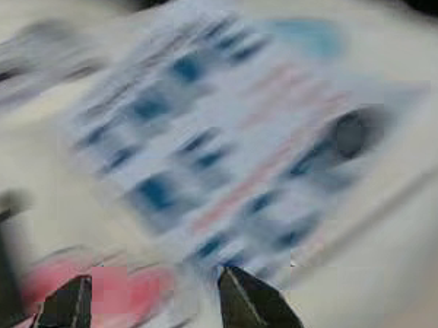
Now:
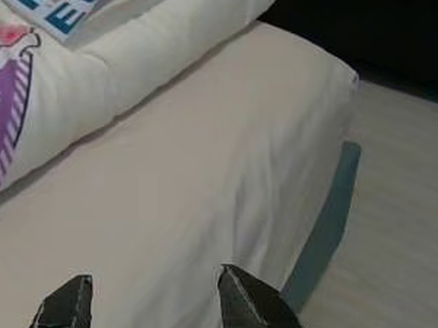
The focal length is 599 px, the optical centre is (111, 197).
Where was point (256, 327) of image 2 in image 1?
on the gripper
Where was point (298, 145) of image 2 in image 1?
out of view
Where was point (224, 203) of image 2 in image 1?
out of view
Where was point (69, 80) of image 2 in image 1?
out of view
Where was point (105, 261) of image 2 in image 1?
out of view
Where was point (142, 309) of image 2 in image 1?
out of view
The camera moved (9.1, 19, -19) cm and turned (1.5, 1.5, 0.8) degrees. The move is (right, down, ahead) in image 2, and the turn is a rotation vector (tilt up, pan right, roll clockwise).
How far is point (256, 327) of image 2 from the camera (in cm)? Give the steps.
Same point in image 1: it moves with the camera, so can't triangulate
Depth by eye ≈ 9.1 cm
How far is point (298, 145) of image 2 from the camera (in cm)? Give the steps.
Same point in image 1: out of view, so can't triangulate
Depth by eye ≈ 50.5 cm
